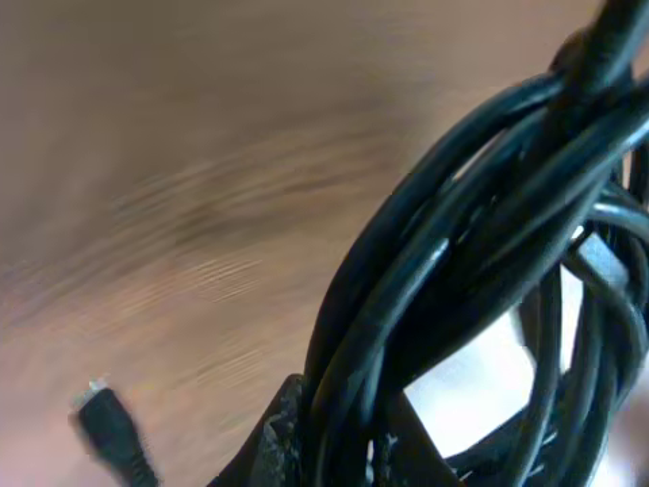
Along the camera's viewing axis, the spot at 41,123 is 21.6 centimetres out.
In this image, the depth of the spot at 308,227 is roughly 25.7 centimetres.
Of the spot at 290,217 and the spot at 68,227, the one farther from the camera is the spot at 290,217.
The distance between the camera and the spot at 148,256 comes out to 22.9 centimetres.
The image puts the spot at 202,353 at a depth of 23.6 centimetres.
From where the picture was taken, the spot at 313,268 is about 25.7 centimetres away.
